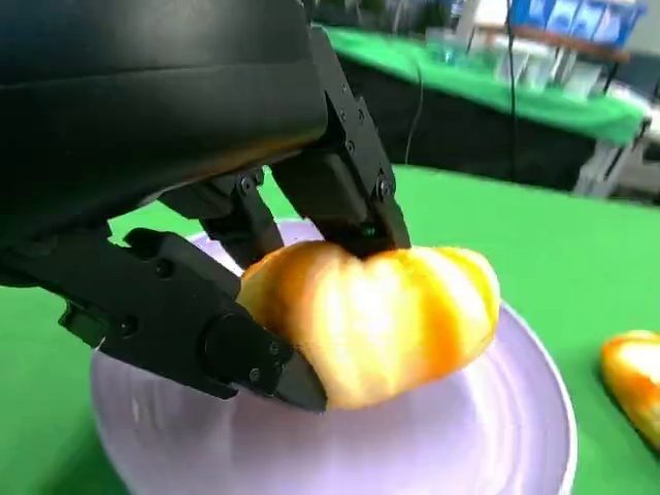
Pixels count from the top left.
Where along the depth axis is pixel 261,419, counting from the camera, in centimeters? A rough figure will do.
16 centimeters

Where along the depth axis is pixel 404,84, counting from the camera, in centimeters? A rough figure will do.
74 centimeters

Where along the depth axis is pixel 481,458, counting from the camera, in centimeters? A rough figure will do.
16 centimeters

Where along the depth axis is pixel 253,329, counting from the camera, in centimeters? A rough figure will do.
10 centimeters

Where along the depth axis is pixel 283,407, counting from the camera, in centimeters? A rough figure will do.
16 centimeters

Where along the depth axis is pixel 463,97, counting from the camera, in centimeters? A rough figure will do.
76 centimeters

